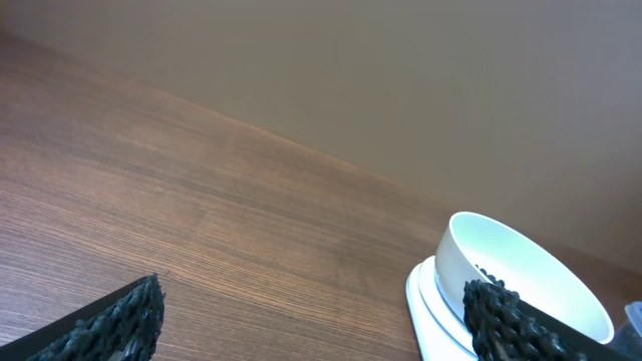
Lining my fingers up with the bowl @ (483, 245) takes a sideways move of 199 millimetres right.
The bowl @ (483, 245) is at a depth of 400 millimetres.
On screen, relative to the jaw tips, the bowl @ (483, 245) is higher.
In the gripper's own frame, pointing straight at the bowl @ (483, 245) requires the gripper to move down.
